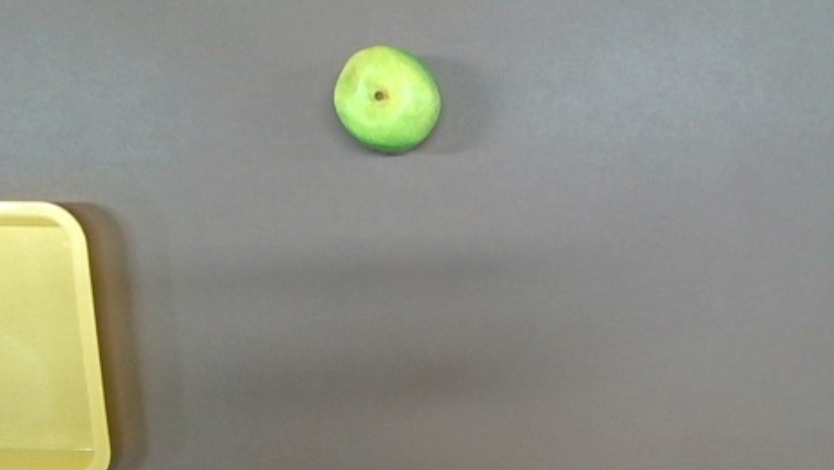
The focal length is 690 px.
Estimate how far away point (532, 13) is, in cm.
56.5
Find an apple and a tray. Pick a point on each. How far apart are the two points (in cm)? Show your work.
Apple: at (388, 98), depth ≈ 52.1 cm
Tray: at (20, 365), depth ≈ 64.3 cm
Gap in the image plane ≈ 42.8 cm
Depth gap = 64.3 − 52.1 = 12.2 cm
Straight-line distance = √(gap in the image plane² + depth gap²) = √(42.8² + 12.2²) = 44.5 cm
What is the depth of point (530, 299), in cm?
61.3
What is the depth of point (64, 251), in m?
0.616
